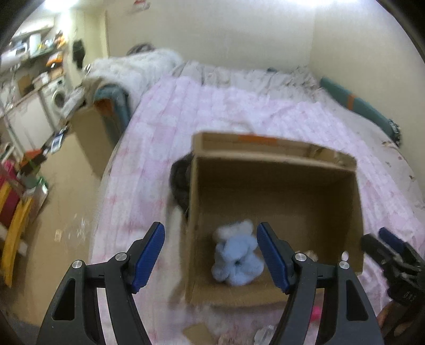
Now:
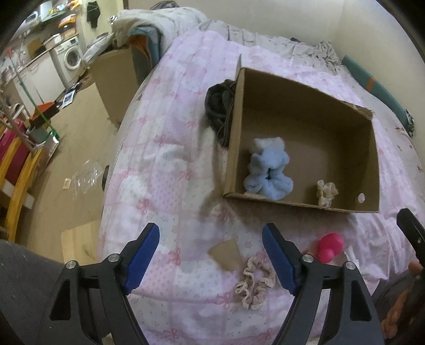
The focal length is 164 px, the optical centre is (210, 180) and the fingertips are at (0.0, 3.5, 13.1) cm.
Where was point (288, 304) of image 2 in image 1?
out of view
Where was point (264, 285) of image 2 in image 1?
out of view
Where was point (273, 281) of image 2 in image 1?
out of view
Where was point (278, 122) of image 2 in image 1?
[247, 196]
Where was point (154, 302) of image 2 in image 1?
out of view
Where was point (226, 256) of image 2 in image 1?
[197, 337]
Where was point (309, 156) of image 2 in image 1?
[284, 225]
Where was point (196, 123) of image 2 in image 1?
[164, 203]
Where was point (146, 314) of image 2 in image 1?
out of view
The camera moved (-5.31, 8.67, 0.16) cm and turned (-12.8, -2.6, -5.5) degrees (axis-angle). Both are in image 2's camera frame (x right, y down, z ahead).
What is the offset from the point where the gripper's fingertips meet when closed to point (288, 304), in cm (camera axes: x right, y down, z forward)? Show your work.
Same point in image 1: out of view, so can't triangulate
Estimated depth ≈ 16.8 cm
Right of the camera ≈ 11.4 cm
Down from the camera ≈ 18.2 cm
From the fingertips = (right, down, depth) - fingertips = (11.4, 18.2, 16.8) - (0.0, 3.5, 13.1) = (11.4, 14.7, 3.7) cm
Between the fingers? no
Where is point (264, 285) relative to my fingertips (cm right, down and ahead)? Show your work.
Same point in image 1: out of view, so can't triangulate
Estimated depth ≈ 17.8 cm
Right of the camera ≈ 7.2 cm
Down from the camera ≈ 14.2 cm
From the fingertips = (right, down, depth) - fingertips = (7.2, 14.2, 17.8) - (0.0, 3.5, 13.1) = (7.2, 10.7, 4.7) cm
Between the fingers? no
